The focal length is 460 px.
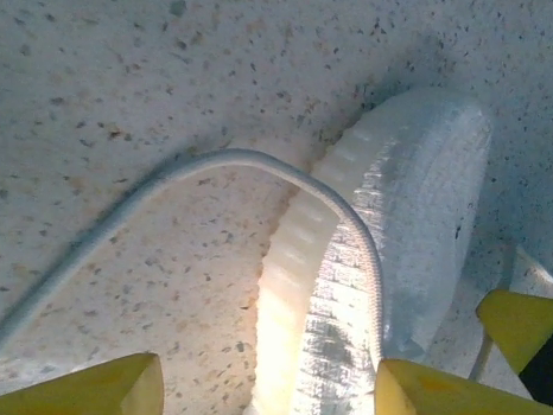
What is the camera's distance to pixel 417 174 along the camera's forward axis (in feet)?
0.494

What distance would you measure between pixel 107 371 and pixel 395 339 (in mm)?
113

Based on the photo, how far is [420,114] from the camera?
0.510 feet

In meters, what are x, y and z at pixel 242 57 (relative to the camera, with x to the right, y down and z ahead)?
(-0.010, -0.046, 0.143)

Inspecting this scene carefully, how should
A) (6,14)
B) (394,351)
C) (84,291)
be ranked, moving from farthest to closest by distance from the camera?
(394,351)
(84,291)
(6,14)

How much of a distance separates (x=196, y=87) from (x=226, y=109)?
0.012 metres

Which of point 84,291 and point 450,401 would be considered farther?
point 84,291

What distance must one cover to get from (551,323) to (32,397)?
184 millimetres

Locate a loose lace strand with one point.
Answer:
(179, 172)

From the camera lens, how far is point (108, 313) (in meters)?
0.141

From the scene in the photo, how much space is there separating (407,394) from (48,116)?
0.106 metres

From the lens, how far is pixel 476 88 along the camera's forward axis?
0.682ft

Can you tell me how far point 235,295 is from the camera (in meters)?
0.166

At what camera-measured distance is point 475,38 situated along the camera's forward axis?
0.650ft

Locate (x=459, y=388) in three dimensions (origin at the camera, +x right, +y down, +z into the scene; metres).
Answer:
(0.030, 0.030, 0.076)

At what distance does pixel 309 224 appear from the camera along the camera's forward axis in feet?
0.491

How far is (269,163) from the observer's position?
0.520 ft

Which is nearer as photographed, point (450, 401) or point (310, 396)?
point (450, 401)
